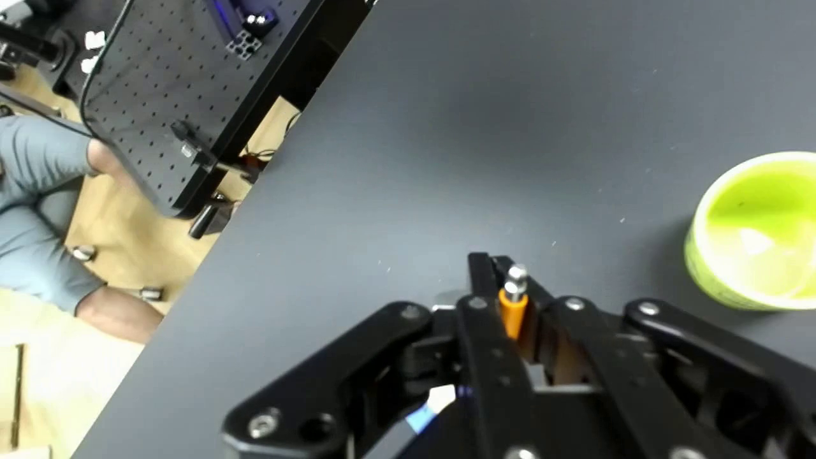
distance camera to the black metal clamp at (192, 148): 56.0 cm
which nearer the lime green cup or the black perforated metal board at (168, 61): the lime green cup
